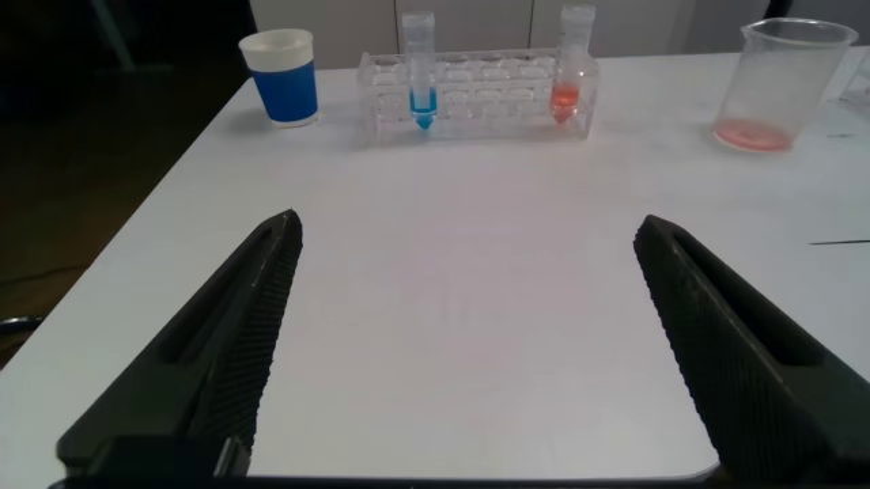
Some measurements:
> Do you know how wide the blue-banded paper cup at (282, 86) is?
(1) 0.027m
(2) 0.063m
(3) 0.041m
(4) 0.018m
(2) 0.063m
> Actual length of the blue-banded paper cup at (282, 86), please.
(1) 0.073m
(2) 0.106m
(2) 0.106m
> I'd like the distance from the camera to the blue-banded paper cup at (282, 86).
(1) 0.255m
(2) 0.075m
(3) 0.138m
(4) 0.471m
(4) 0.471m
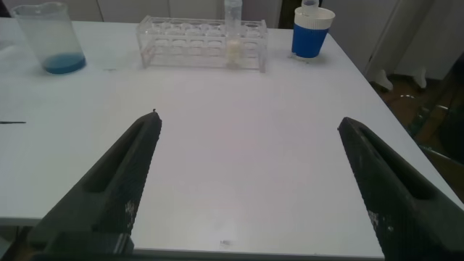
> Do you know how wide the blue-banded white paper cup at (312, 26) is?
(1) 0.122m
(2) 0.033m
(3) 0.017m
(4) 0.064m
(4) 0.064m
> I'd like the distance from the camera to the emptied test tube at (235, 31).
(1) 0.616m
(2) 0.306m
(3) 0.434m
(3) 0.434m
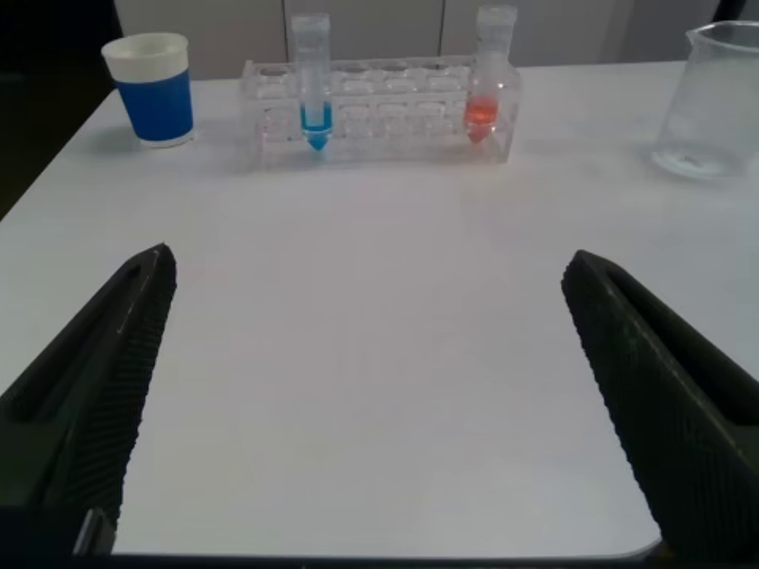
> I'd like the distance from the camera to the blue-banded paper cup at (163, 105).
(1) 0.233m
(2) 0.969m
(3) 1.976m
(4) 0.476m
(4) 0.476m
